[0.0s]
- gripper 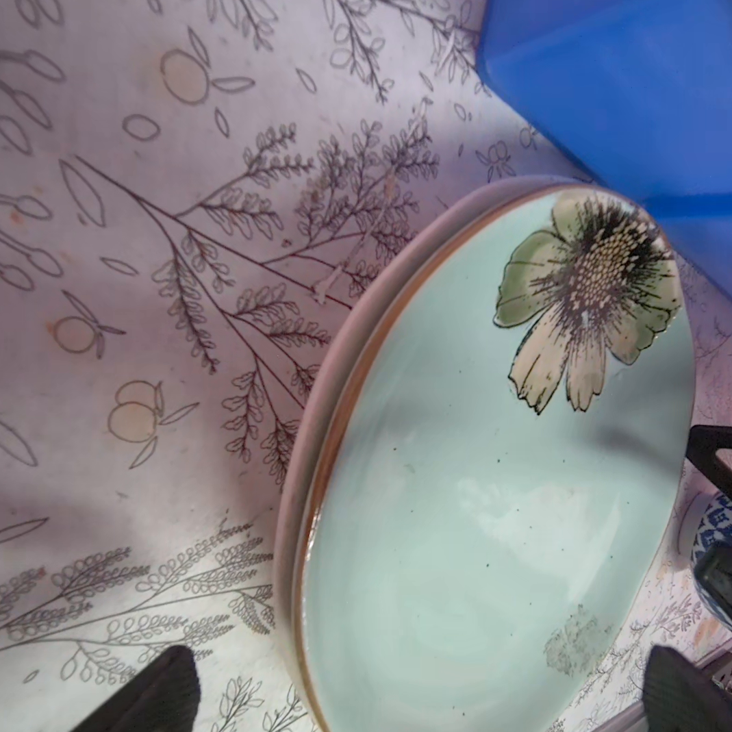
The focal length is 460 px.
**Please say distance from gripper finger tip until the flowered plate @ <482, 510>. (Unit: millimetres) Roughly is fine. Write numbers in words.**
Seventy-four millimetres.

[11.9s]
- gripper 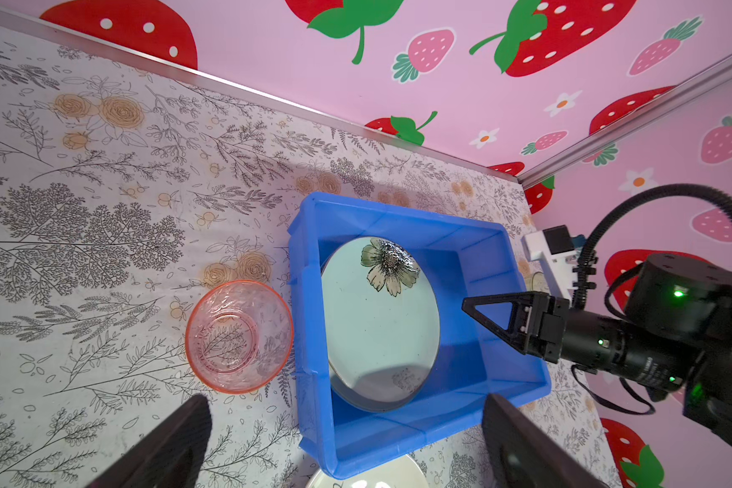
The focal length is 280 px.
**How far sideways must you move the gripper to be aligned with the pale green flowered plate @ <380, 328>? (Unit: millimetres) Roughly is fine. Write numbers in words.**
Right forty-five millimetres.

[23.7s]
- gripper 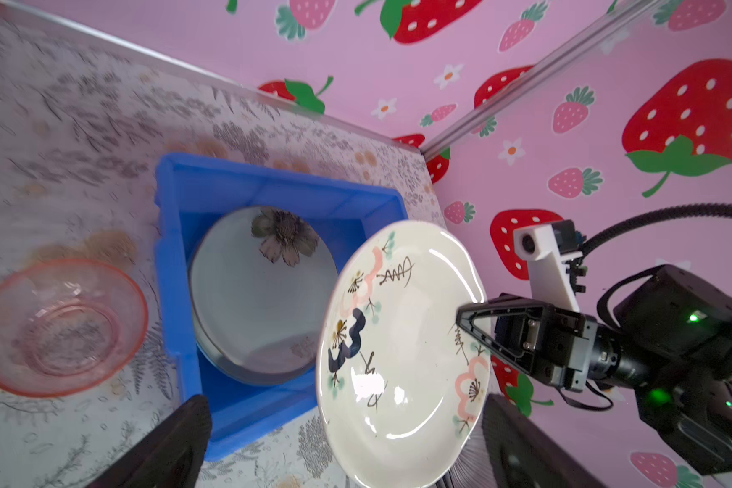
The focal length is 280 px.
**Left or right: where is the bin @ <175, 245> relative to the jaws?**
Left.

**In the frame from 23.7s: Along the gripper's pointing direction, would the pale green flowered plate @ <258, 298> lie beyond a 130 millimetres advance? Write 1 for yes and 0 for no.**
1

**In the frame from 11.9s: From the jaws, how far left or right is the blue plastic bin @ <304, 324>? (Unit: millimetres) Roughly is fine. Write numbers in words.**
Left thirty-eight millimetres.

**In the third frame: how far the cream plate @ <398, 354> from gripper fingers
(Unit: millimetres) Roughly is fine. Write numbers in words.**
One hundred fifty-one millimetres.

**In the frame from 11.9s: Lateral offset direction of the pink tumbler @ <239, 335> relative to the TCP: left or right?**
Left.

